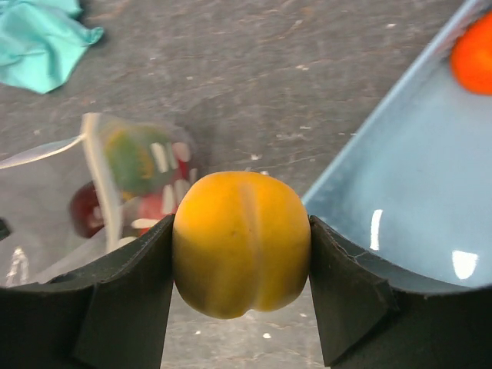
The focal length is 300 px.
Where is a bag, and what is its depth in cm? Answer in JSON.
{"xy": [131, 177], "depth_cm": 23.2}
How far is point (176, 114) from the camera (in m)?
0.441
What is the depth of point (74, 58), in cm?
52.1
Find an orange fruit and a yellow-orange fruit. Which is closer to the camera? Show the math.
Orange fruit: pixel (473, 54), depth ≈ 27.0 cm
Yellow-orange fruit: pixel (242, 254), depth ≈ 10.8 cm
Depths: 10.8 < 27.0
Closer: yellow-orange fruit
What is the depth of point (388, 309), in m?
0.061
